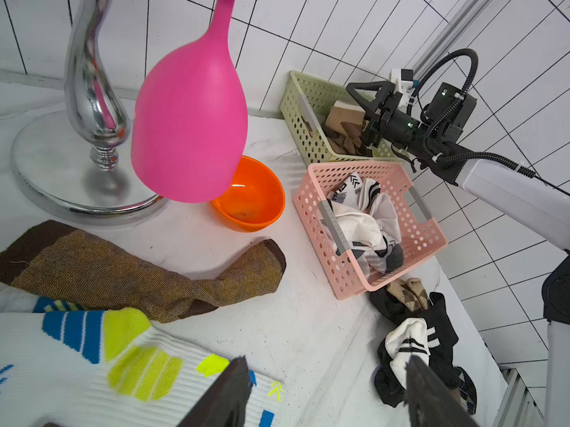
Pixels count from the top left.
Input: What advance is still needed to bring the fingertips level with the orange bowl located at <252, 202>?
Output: In the pointing direction, the distance still to close between the jaws and the orange bowl located at <252, 202> is 298mm.
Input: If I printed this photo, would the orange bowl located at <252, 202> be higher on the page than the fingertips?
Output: Yes.
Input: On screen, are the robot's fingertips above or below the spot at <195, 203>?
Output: The robot's fingertips appear below the spot at <195, 203> in the picture.
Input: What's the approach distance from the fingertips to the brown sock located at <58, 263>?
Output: In the pointing direction, the distance still to close between the jaws and the brown sock located at <58, 263> is 117mm.
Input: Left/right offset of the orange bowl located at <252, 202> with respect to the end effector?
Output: To line the gripper up with the orange bowl located at <252, 202>, it needs to move 101mm left.
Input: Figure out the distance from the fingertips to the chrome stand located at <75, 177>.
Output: Measured at the fingertips, my distance to the chrome stand located at <75, 177> is 327mm.
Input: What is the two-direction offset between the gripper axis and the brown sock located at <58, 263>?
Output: To center the brown sock located at <58, 263> on the tool axis, the gripper moves 225mm left and 38mm down.
